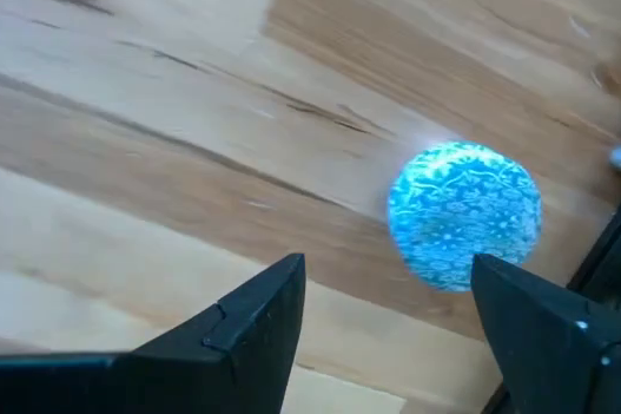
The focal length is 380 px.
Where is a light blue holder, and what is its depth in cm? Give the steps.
Location: (466, 209)
Edge pixels: (398, 246), (529, 177)
Apparent size = √((529 - 398)² + (246 - 177)²) = 148 px
Actual size ≈ 6.0 cm
Depth = focal length × actual size / apparent size = 380 × 6.0 / 148 = 15.4 cm
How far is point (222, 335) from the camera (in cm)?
6.1
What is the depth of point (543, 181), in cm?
19.8
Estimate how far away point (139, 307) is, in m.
0.197
